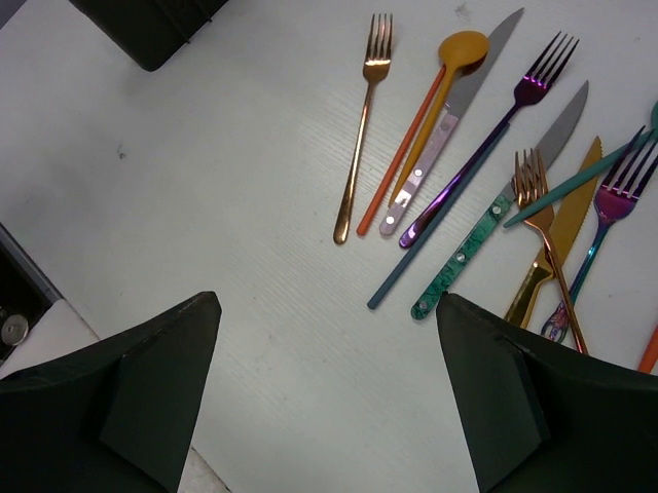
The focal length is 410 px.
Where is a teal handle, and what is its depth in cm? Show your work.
Pixel: (499, 207)
Opposite edges: (414, 317), (506, 198)
Size in the image = √((506 - 414)² + (317 - 198)²) = 150 px
Real size ≈ 11.4 cm
Distance = focal length × real size / size in the image = 410 × 11.4 / 150 = 31.2 cm
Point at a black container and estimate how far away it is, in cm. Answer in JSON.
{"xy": [149, 30], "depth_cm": 39.2}
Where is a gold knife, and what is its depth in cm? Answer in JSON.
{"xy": [572, 213], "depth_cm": 29.8}
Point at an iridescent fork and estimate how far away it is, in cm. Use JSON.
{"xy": [615, 200], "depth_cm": 29.2}
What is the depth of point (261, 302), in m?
0.336
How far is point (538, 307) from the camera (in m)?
0.288
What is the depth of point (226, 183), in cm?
37.3
